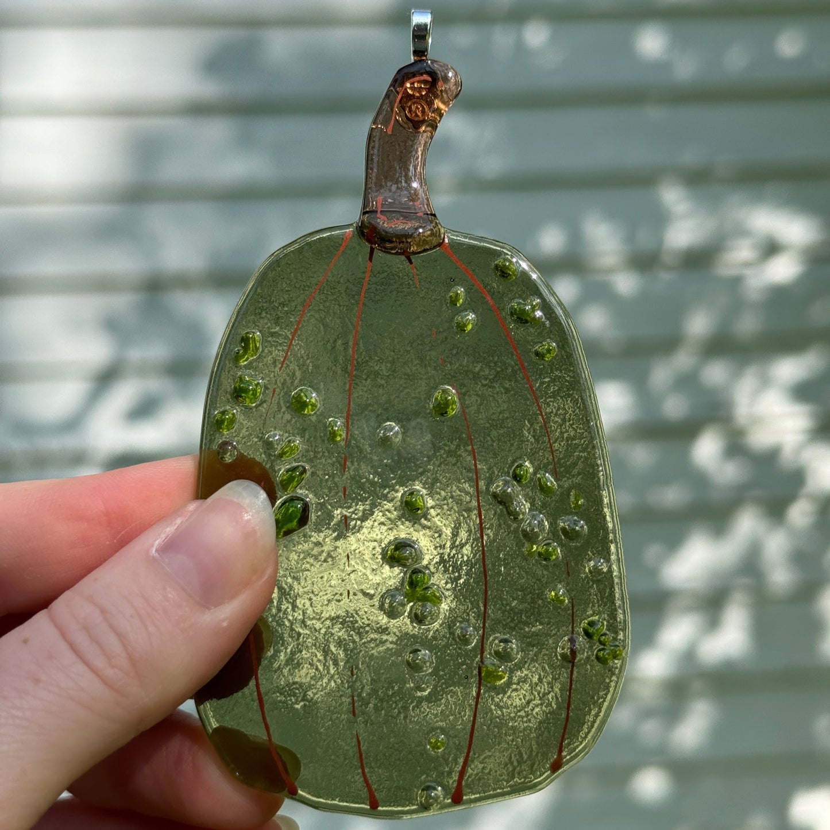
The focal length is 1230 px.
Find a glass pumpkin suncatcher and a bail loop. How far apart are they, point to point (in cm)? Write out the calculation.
Glass pumpkin suncatcher: at (417, 506), depth ≈ 16.2 cm
Bail loop: at (421, 33), depth ≈ 16.7 cm
Difference across the image ≈ 6.4 cm
Depth difference = 16.7 - 16.2 = 0.5 cm
Total distance = √(difference across the image² + depth difference²) = √(6.4² + 0.5²) = 6.4 cm
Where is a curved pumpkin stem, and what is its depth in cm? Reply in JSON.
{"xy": [406, 159], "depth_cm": 17.0}
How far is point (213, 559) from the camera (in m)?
0.154
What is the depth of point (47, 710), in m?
0.150
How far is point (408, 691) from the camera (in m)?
0.163
